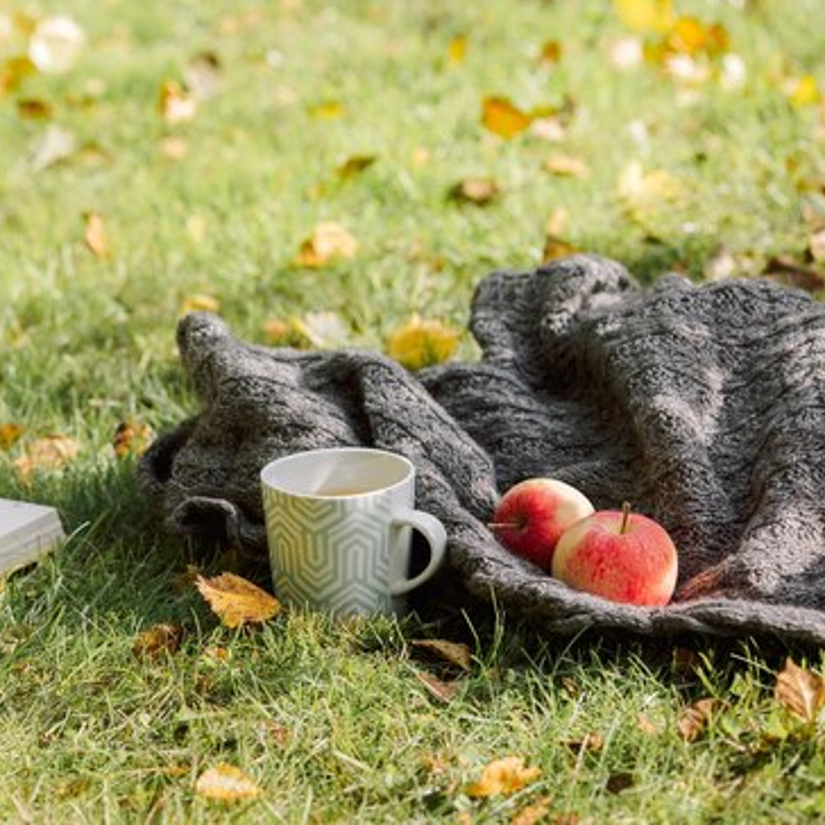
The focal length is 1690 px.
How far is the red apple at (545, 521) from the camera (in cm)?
195.2
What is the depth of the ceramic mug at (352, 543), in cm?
187.9
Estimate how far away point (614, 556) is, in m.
1.804
